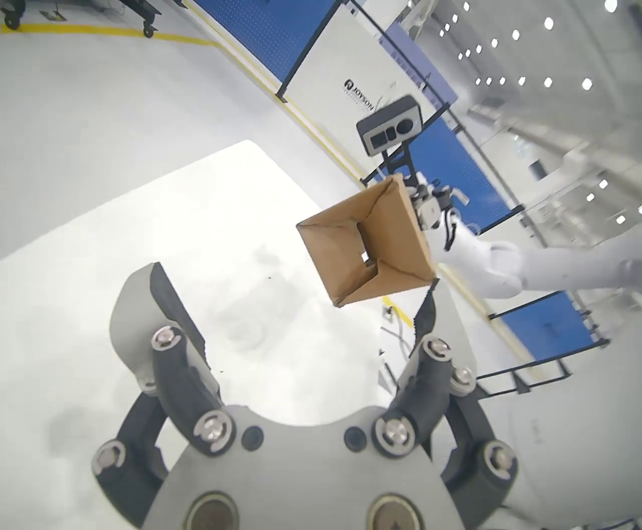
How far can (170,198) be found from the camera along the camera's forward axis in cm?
40.3

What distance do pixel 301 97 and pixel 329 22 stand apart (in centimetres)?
71.9

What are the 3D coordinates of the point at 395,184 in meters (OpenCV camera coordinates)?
(0.058, -0.055, 0.154)

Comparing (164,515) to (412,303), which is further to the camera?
(412,303)

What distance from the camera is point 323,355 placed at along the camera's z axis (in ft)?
1.515

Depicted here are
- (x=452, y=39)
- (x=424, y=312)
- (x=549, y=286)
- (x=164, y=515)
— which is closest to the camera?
(x=164, y=515)

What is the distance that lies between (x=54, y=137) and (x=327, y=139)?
8.390 feet

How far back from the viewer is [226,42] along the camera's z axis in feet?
8.407

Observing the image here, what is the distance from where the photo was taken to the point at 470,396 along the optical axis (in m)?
0.075

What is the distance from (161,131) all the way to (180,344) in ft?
5.447

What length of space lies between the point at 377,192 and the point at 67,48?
2051 millimetres

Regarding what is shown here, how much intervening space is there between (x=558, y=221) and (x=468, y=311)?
220.8 cm

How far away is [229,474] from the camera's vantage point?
51mm

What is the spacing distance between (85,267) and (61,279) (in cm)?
2.7

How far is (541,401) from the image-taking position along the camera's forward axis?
367mm

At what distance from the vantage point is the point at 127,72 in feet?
4.435

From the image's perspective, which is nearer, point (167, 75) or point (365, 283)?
point (365, 283)

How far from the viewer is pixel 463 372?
77mm

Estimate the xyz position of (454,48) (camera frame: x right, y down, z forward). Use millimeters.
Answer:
(2503, -3743, 3763)

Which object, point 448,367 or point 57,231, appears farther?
point 57,231

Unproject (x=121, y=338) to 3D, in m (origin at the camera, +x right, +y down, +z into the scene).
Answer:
(-0.058, 0.022, 0.073)

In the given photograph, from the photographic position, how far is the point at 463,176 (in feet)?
8.490

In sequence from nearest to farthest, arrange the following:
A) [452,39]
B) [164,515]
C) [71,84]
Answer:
[164,515], [71,84], [452,39]
